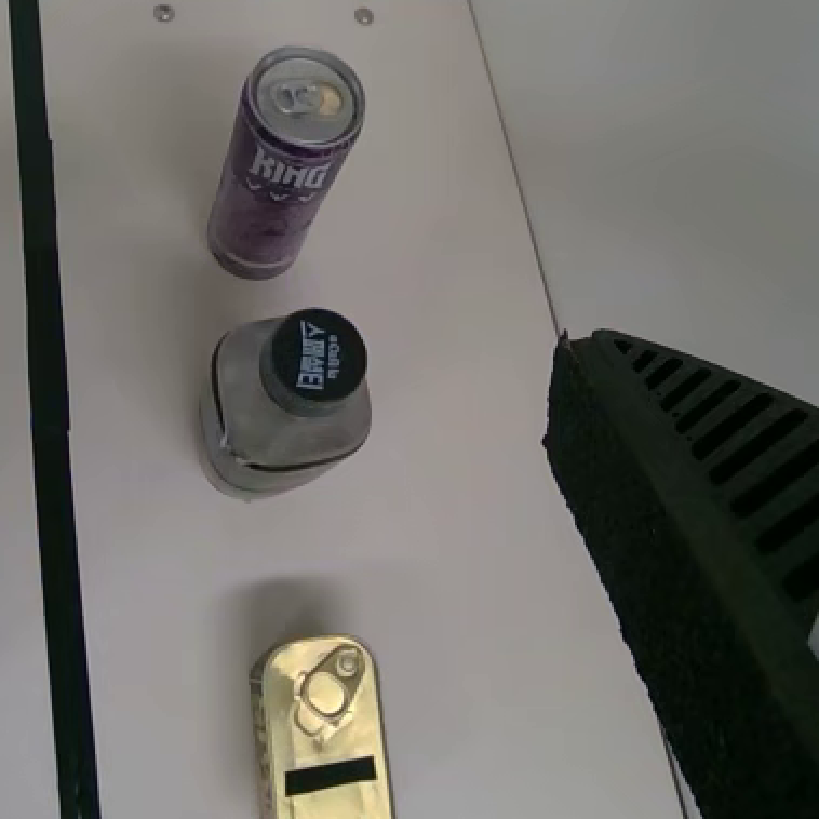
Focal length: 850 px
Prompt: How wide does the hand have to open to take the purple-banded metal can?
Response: 5.2 centimetres

